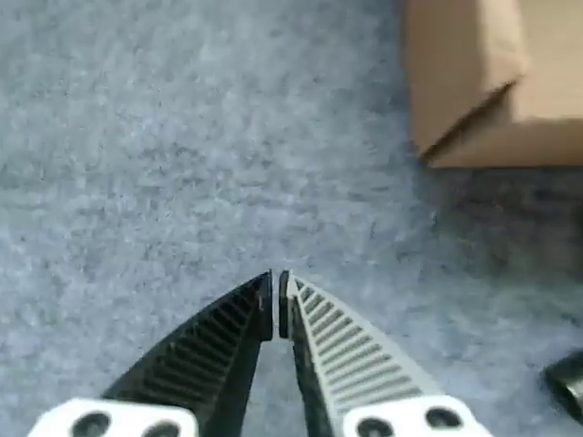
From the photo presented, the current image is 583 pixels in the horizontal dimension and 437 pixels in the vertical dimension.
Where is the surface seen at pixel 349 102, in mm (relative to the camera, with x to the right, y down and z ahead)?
(18, -36, 133)

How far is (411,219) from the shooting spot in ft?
0.43

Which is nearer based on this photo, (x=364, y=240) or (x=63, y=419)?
(x=63, y=419)

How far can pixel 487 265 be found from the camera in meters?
0.13

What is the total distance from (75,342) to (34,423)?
0.03 metres

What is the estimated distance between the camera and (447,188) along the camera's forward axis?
132 millimetres

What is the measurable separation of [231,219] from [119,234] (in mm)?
36

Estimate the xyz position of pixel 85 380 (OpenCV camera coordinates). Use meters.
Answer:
(-0.065, 0.051, 0.136)

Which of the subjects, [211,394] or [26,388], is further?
[26,388]

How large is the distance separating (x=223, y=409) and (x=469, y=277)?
0.09 metres

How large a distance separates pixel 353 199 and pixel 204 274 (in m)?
0.05

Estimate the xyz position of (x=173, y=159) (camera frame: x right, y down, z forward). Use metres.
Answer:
(-0.037, -0.018, 0.135)

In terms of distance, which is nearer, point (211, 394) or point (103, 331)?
point (211, 394)

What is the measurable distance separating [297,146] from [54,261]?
3.35 inches

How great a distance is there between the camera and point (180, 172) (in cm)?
13.5

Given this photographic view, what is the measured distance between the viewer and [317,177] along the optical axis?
5.26 inches

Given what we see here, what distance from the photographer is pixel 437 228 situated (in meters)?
0.13

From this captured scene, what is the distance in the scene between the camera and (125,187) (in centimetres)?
13.6

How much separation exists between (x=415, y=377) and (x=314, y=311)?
29 millimetres

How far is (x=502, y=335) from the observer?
0.433 feet

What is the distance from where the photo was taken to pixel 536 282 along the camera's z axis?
131mm
